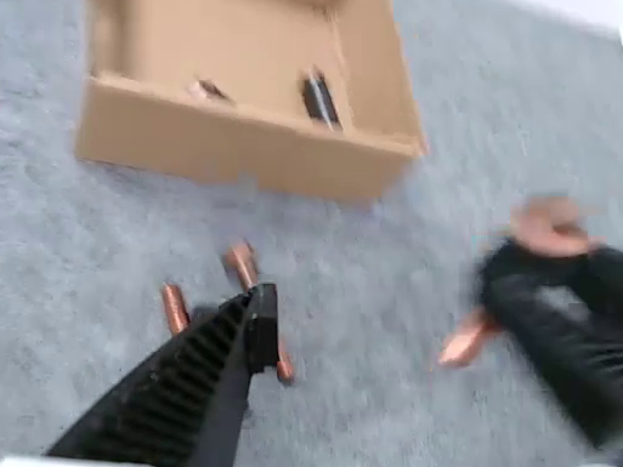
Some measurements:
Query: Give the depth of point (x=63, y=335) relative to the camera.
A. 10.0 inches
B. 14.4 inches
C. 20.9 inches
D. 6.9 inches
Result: A. 10.0 inches
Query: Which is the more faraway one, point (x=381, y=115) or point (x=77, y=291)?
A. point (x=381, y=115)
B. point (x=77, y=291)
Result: A. point (x=381, y=115)
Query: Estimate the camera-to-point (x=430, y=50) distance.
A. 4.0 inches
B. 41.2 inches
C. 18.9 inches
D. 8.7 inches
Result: C. 18.9 inches
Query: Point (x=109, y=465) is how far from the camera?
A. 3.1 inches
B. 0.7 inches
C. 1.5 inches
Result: A. 3.1 inches
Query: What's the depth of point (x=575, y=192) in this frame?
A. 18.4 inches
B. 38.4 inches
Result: A. 18.4 inches
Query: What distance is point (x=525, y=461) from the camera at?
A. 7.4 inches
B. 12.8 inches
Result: B. 12.8 inches
